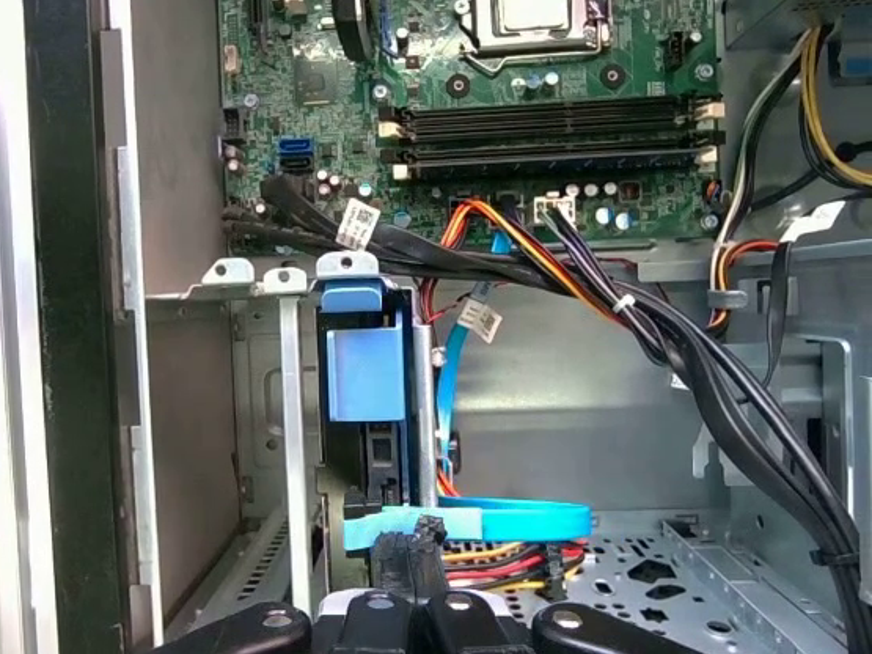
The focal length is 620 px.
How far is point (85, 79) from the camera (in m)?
0.162
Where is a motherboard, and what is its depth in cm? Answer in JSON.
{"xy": [417, 73], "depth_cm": 31.1}
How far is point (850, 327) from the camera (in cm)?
21.4
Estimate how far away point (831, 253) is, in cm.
21.6
